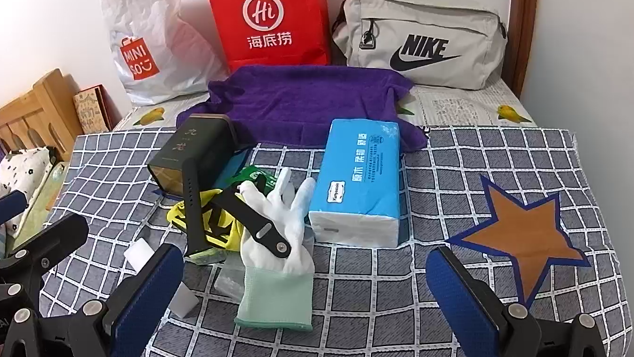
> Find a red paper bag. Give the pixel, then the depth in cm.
column 268, row 13, 52.6 centimeters
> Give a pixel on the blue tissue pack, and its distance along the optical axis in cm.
column 359, row 183, 28.8 centimeters
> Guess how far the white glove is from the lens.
28.7 centimeters
